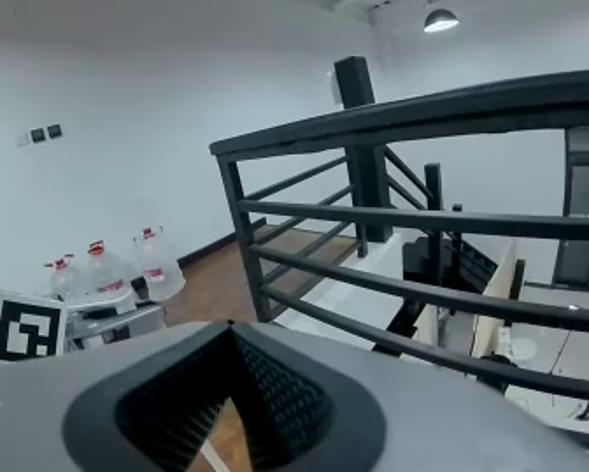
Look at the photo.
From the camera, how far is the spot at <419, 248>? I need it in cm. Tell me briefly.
In this image, the depth of the spot at <419, 248> is roughly 357.2 centimeters.
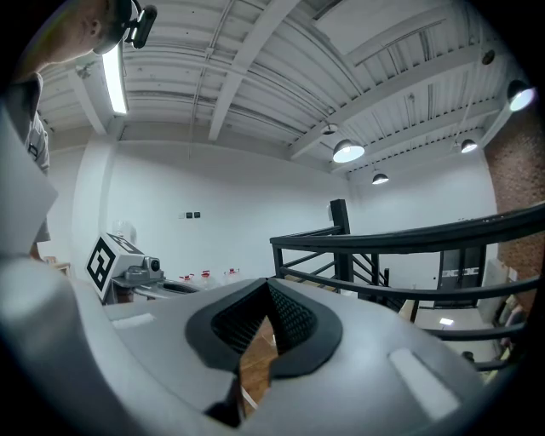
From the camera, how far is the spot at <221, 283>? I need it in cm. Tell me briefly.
In this image, the depth of the spot at <221, 283> is roughly 190.0 centimeters.
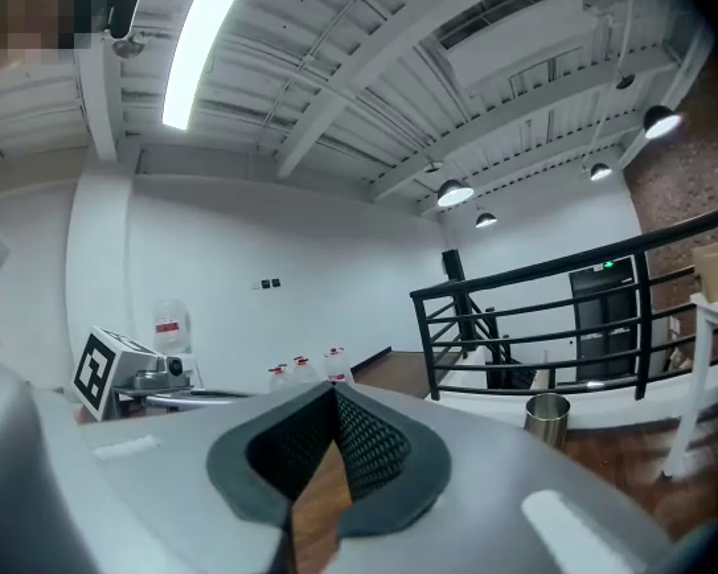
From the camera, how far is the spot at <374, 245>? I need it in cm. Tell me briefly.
In this image, the depth of the spot at <374, 245> is roughly 338.0 centimeters.
